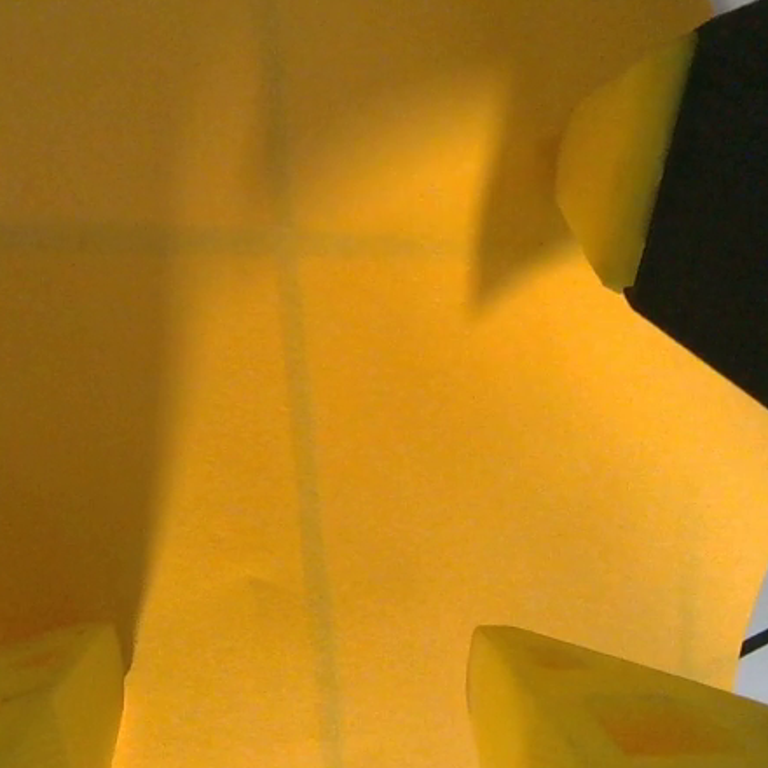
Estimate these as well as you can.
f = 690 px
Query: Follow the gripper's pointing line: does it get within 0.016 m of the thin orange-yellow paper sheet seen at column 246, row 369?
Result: no
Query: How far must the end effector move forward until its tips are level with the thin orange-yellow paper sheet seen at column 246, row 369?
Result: 30 mm
